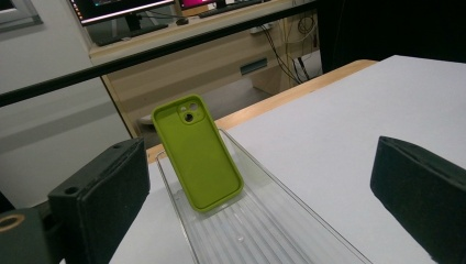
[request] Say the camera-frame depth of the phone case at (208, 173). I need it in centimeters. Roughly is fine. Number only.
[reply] 32
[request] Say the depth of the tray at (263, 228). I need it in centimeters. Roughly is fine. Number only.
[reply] 27
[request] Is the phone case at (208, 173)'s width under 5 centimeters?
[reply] No
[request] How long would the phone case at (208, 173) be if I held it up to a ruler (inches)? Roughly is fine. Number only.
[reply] 6
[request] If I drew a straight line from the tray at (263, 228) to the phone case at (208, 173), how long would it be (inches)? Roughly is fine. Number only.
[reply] 4
